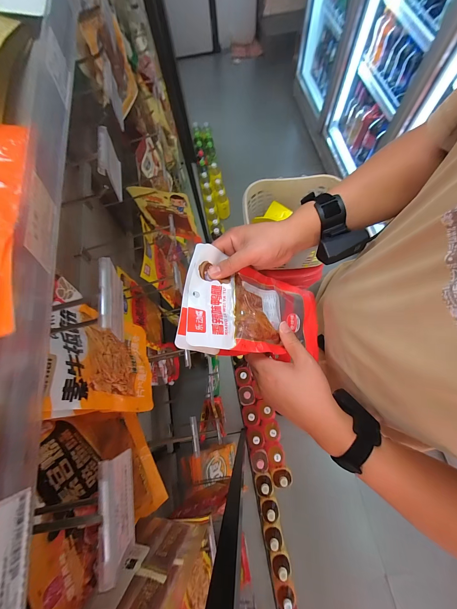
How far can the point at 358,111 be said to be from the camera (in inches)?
59.96

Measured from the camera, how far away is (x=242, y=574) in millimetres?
895

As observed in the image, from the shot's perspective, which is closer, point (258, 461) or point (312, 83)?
point (258, 461)

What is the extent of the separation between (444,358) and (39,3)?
473mm

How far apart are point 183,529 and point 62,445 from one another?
210 mm

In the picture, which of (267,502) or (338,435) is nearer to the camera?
(338,435)

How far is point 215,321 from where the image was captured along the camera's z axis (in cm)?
31.6

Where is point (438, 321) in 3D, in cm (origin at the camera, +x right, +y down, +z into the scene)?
(18.7, 1.5, 21.2)

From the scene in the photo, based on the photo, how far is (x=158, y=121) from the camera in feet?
2.68

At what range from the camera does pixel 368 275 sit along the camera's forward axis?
0.30 meters

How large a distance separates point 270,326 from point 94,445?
0.915ft

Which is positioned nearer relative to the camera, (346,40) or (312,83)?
(346,40)

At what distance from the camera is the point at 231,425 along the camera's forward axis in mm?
1125

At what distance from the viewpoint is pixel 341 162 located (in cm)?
168.3

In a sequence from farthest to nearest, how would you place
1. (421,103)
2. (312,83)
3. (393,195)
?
(312,83)
(421,103)
(393,195)

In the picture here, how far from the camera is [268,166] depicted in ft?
6.98

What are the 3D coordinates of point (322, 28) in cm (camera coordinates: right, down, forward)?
(62.5, -181.6, 165.9)

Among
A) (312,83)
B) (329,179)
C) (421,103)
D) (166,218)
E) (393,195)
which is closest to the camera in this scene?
(393,195)

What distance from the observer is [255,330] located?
332 mm

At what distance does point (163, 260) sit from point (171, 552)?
0.60 metres

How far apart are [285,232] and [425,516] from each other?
37.3cm

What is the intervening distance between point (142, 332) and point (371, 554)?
1585 millimetres

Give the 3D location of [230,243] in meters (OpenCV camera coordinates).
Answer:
(0.004, -0.087, 0.356)
